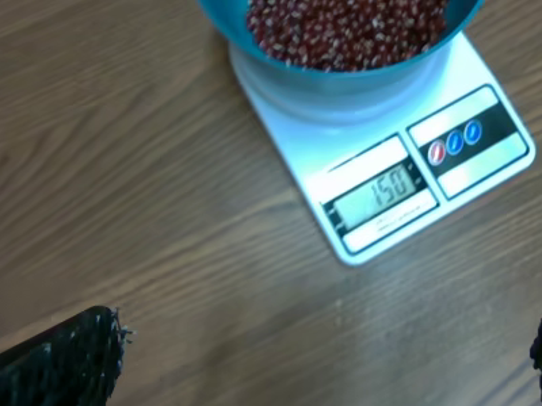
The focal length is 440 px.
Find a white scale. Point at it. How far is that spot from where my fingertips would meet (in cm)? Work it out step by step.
Where the fingertips would meet: pixel (331, 332), depth ≈ 9.5 cm
White scale: pixel (397, 149), depth ≈ 29.1 cm
Forward = object depth - fingertip depth = 29.1 - 9.5 = 19.6 cm
Right of the fingertips ≈ 4.2 cm
Down from the fingertips ≈ -5.2 cm
Straight-line distance = sqrt(forward^2 + right^2 + down^2) = sqrt(19.6^2 + 4.2^2 + (-5.2)^2) = 20.7 cm
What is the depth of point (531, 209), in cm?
30.1
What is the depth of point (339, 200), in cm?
28.5
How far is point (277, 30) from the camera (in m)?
0.277
